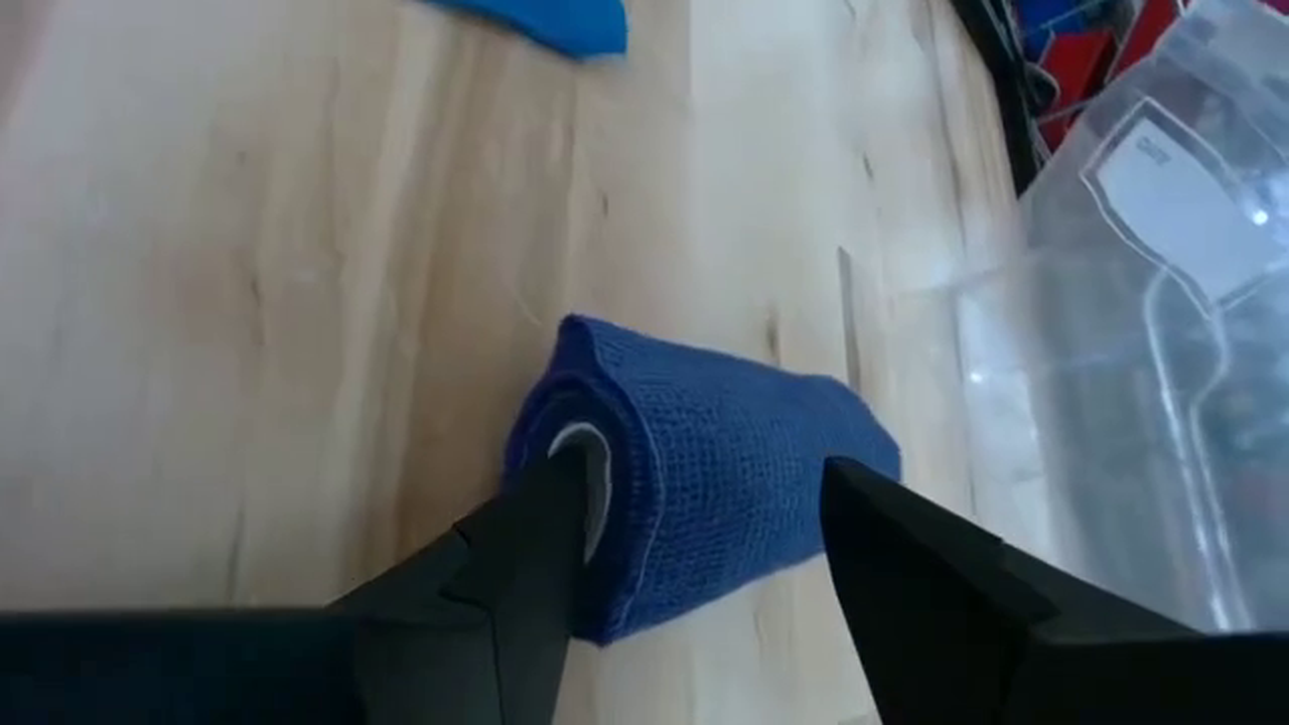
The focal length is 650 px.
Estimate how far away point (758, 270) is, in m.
0.205
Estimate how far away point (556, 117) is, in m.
0.149
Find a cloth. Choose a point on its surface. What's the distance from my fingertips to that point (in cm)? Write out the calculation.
Where the fingertips would meet: pixel (711, 475), depth ≈ 10.9 cm
Cloth: pixel (722, 425), depth ≈ 11.2 cm
Ahead = object depth − fingertip depth = 11.2 − 10.9 = 0.3 cm
Right of the fingertips ≈ 0.2 cm
Down from the fingertips ≈ -0.8 cm
Distance = √(ahead² + right² + down²) = √(0.3² + 0.2² + (-0.8)²) = 0.9 cm
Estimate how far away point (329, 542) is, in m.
0.095
